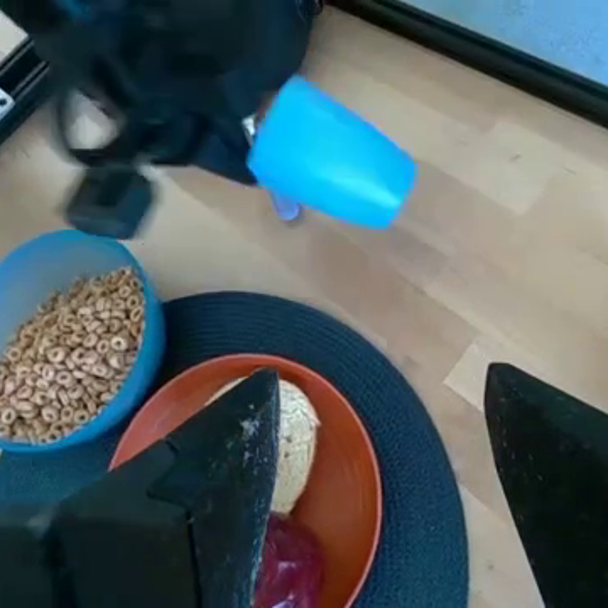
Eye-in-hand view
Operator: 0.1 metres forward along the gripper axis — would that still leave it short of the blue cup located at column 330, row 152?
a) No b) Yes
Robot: b) Yes
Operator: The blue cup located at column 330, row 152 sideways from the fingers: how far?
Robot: Left: 0.5 inches
